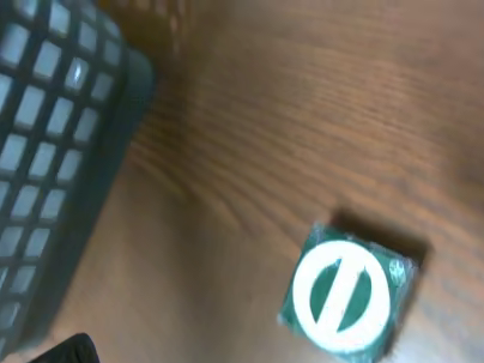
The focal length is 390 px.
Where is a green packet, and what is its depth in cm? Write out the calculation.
Location: (352, 276)
Edge pixels: (327, 350), (366, 242)
Span in the image = √((366 - 327)² + (350 - 242)²) = 115 px
Actual span ≈ 6.4 cm
Depth = focal length · actual span / span in the image = 390 · 6.4 / 115 = 21.7 cm
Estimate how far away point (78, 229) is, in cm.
35.4
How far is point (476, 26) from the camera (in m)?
0.224
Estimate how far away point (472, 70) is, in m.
0.222
